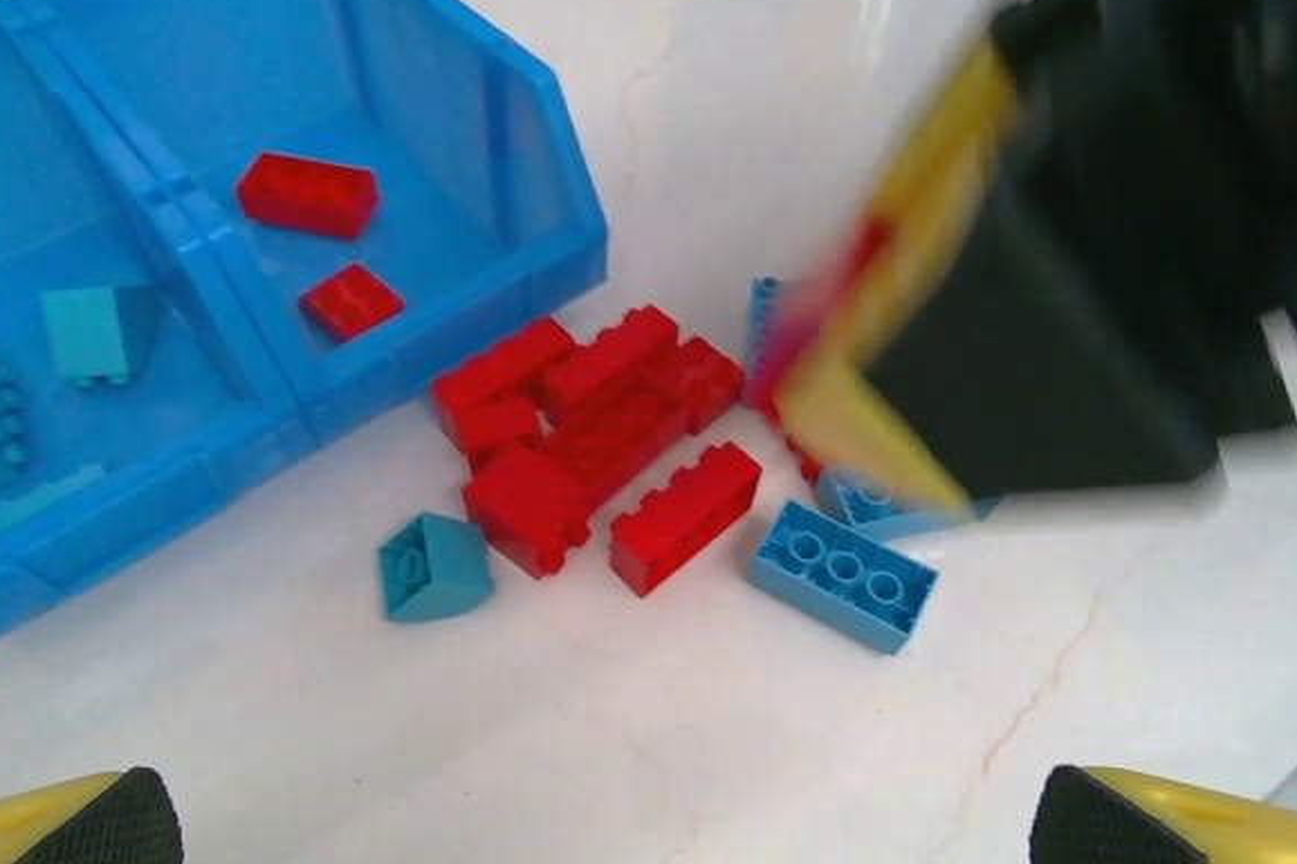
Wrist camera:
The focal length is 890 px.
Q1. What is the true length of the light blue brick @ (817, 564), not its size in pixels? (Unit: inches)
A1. My estimate is 2.5 inches.

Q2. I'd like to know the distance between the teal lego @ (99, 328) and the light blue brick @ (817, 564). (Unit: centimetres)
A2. Straight line: 32.3 centimetres.

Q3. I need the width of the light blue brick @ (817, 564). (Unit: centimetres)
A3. Approximately 3.6 centimetres.

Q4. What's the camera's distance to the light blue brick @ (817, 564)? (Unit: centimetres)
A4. Roughly 33.9 centimetres.

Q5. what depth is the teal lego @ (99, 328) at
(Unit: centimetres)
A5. The camera is 38.7 centimetres from the teal lego @ (99, 328).

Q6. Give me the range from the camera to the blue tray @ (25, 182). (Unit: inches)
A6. Roughly 16.8 inches.

